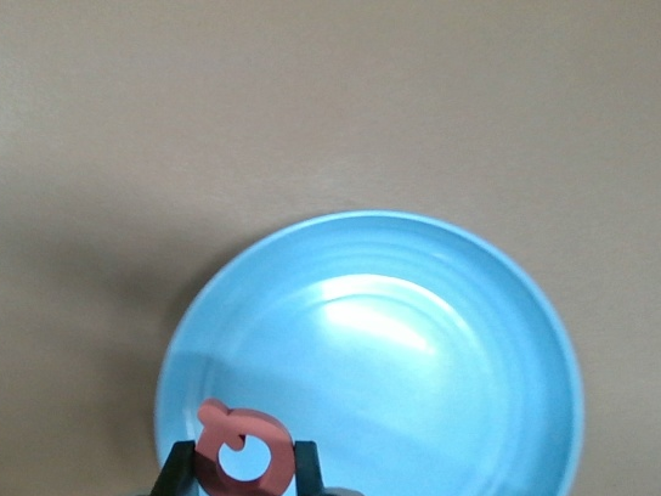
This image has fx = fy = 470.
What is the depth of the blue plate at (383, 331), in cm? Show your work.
Actual size ≈ 18.8 cm
Edges: (190, 308), (582, 423)
Apparent size = √((582 - 190)² + (423 - 308)²) = 409 px
Distance = focal length × actual size / apparent size = 470 × 18.8 / 409 = 21.6 cm
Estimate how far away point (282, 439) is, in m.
0.152
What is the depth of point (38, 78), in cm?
22.7
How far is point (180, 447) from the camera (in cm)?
15.3
